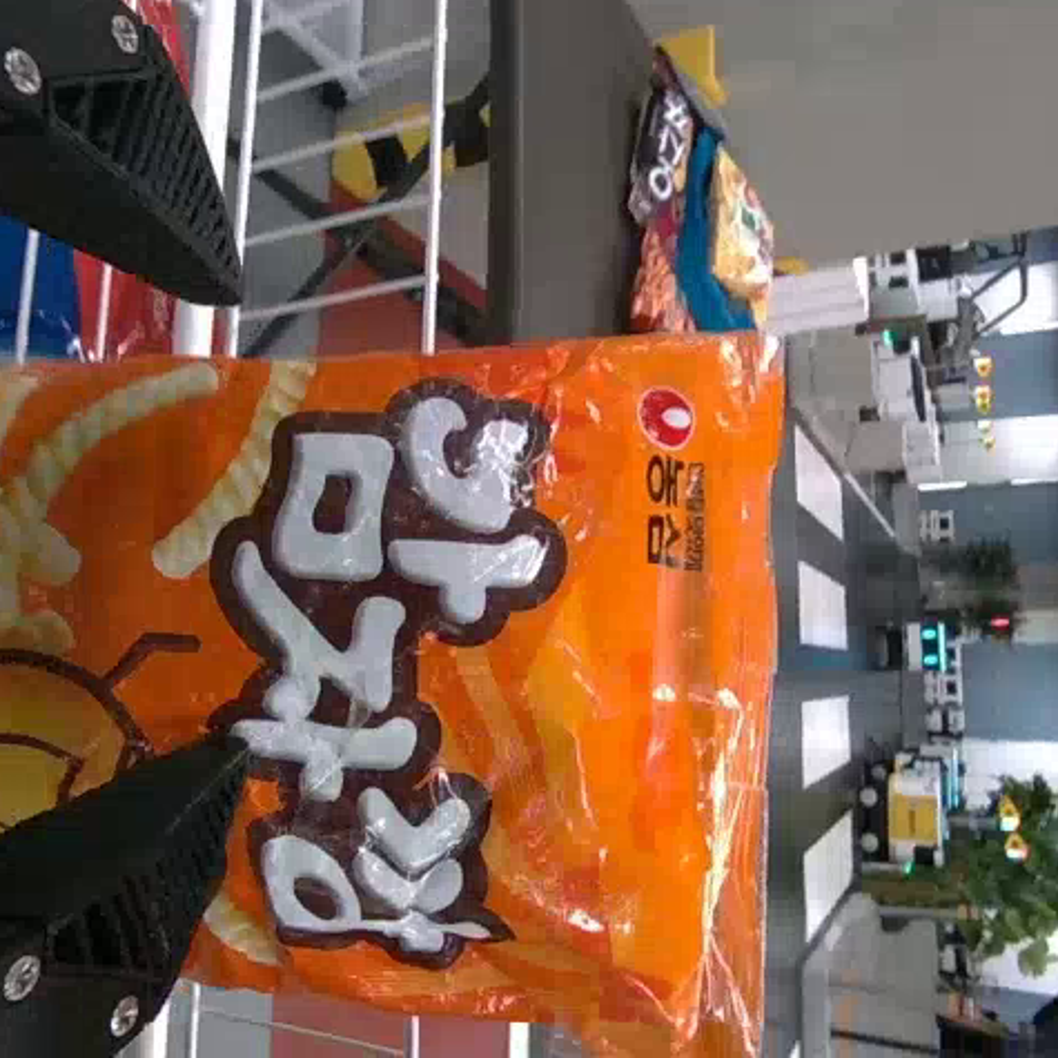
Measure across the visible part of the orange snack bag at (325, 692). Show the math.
Real span ~ 13.3 cm
Edges: (325, 364), (325, 992)
Apparent span = 992 - 364 = 628 px
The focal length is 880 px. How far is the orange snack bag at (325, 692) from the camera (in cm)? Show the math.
Distance from the camera = focal length * real span / apparent span = 880 * 13.3 / 628 = 18.6 cm
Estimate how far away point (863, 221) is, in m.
1.85
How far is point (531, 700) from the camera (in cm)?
17.3
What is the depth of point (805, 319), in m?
2.32
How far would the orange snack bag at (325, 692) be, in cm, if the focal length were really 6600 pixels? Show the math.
Distance from the camera = focal length * real span / apparent span = 6600 * 13.3 / 628 = 139.8 cm
